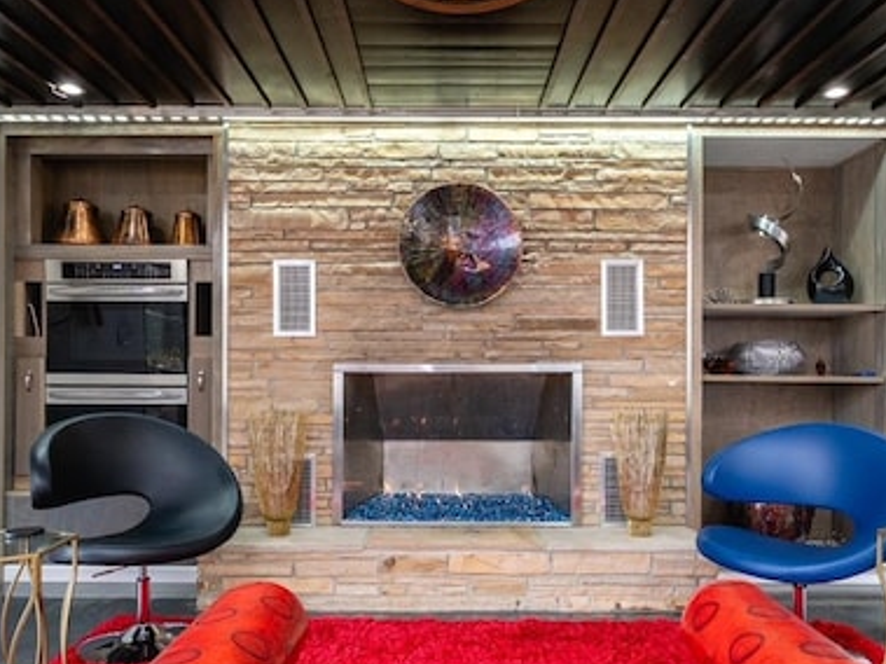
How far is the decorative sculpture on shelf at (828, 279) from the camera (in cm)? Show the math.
Edges: (830, 248), (830, 303)
Physical size ~ 30.4 cm
Apparent size = 303 - 248 = 55 px
Focal length ~ 750 px
Distance from the camera = focal length * physical size / apparent size = 750 * 30.4 / 55 = 414.5 cm
